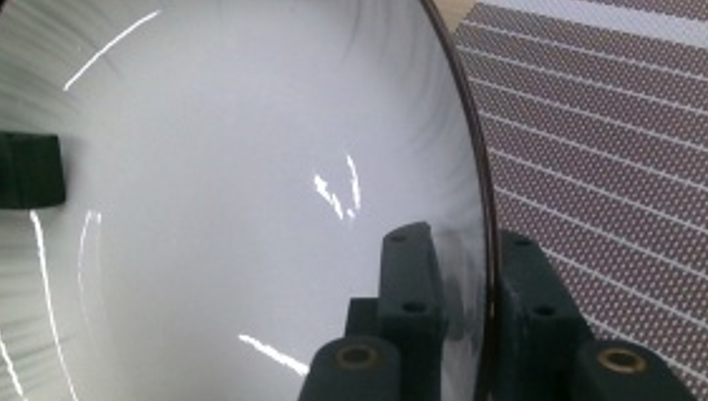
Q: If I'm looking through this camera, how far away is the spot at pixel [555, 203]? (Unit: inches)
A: About 6.7 in
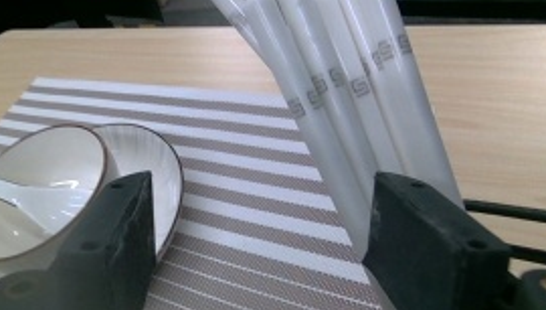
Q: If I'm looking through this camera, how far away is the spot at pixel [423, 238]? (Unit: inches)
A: About 3.2 in
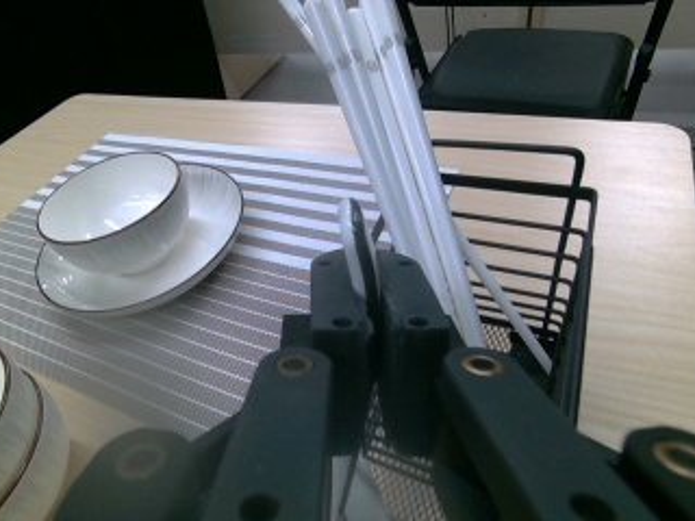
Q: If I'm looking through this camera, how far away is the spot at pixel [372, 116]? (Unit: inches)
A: About 8.0 in
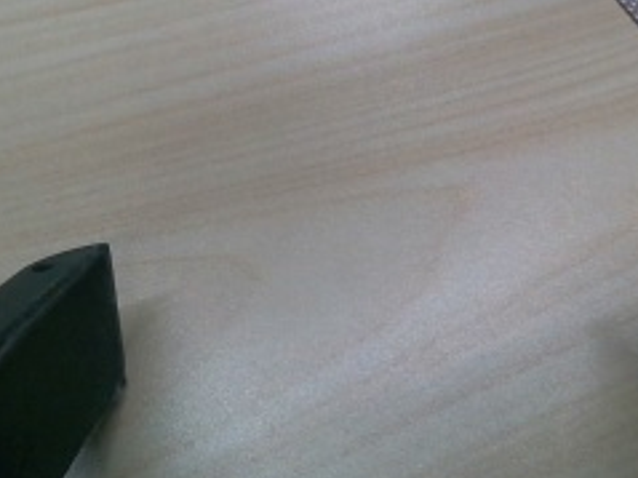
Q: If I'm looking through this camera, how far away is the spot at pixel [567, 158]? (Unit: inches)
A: About 4.6 in
